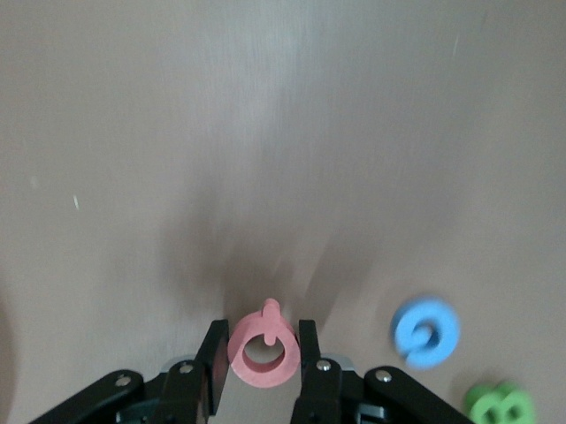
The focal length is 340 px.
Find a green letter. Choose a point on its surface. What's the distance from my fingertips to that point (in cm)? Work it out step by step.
Where the fingertips would meet: pixel (262, 337), depth ≈ 16.4 cm
Green letter: pixel (500, 407), depth ≈ 17.5 cm
Forward = object depth - fingertip depth = 17.5 - 16.4 = 1.1 cm
Right of the fingertips ≈ 12.2 cm
Down from the fingertips ≈ 4.0 cm
Total distance = √(forward² + right² + down²) = √(1.1² + 12.2² + 4.0²) = 12.9 cm
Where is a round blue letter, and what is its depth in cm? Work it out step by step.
Position in the image: (424, 331)
Edge pixels: (415, 299), (438, 364)
Apparent size = √((438 - 415)² + (364 - 299)²) = 69 px
Real size ≈ 3.5 cm
Distance = focal length · real size / apparent size = 340 · 3.5 / 69 = 17.2 cm
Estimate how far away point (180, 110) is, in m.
0.16
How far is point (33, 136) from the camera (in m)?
0.16
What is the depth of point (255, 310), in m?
0.17
